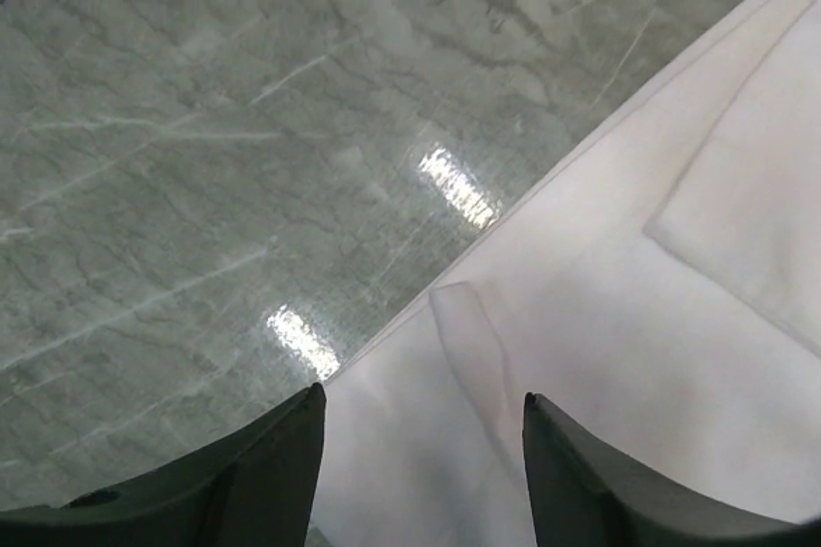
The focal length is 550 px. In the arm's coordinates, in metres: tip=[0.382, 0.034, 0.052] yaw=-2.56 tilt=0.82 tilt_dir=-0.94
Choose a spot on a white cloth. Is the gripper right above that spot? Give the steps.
White cloth: at (568, 307)
Going straight down, the gripper lands at: (435, 381)
Offset right in the picture ≈ 0.044 m
Offset up in the picture ≈ 0.026 m
Picture right, in the arm's axes = (cos(yaw), sin(yaw)) = (cos(-2.56), sin(-2.56)) = (-0.836, -0.549)
Picture up, in the arm's axes = (-sin(yaw), cos(yaw)) = (0.549, -0.836)
Move = offset right × picture right + offset up × picture up = 0.044 × (-0.836, -0.549) + 0.026 × (0.549, -0.836) = (-0.023, -0.046) m
Target = tip + move = (0.382, 0.034) + (-0.023, -0.046) = (0.359, -0.012) m
Distance to move = √((-0.023)² + (-0.046)²) = 0.051 m
Lined up (within 0.02 m)? 0.051 ≥ 0.02, so no
